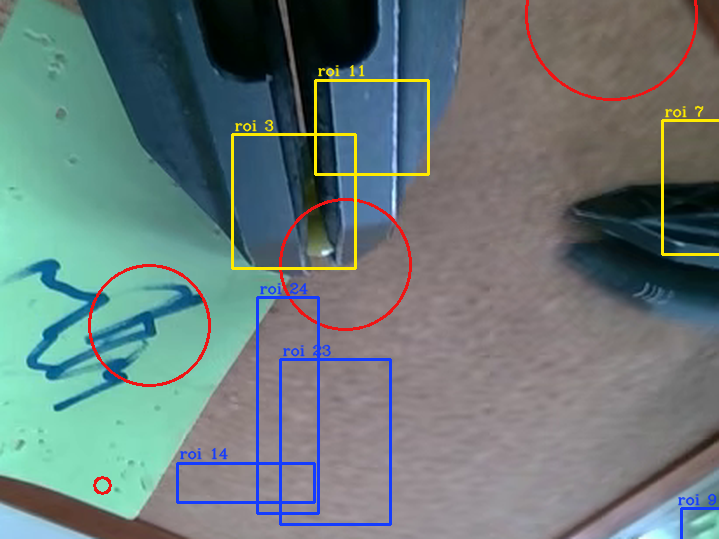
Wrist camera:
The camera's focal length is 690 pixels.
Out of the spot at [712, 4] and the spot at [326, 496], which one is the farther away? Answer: spot at [326, 496]
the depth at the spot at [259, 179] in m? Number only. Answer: 0.073
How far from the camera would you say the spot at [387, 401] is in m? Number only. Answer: 0.256
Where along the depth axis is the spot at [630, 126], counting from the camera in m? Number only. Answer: 0.196
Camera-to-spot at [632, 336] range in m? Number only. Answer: 0.244
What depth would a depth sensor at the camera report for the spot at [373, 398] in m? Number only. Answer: 0.254
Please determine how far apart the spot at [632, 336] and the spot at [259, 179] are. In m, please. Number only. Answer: 0.205
